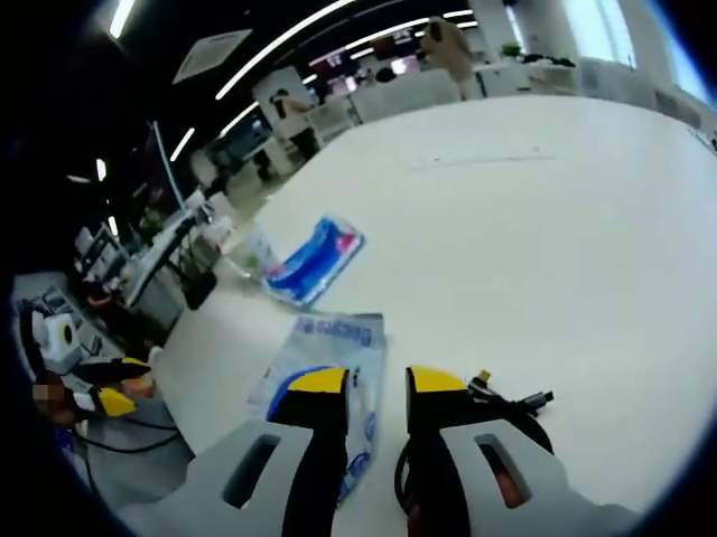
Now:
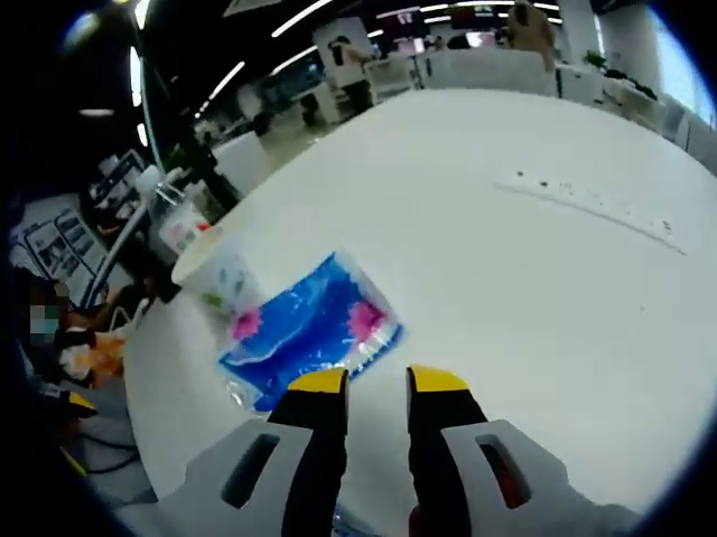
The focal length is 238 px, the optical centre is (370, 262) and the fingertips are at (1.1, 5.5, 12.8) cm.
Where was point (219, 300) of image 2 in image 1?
[256, 260]
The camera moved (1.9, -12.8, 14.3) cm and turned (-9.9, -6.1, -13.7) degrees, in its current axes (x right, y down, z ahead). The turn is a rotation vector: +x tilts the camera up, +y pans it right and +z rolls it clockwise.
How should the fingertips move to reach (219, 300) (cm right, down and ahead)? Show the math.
Match in image 1: (256, 260)
Lens distortion: too large to triangulate
Estimated depth ≈ 18.7 cm
Right of the camera ≈ -14.1 cm
Down from the camera ≈ 3.5 cm
Offset = (right, down, depth) - fingertips = (-14.1, 3.5, 18.7) - (1.1, 5.5, 12.8) = (-15.2, -2.0, 5.9) cm
Between the fingers? no
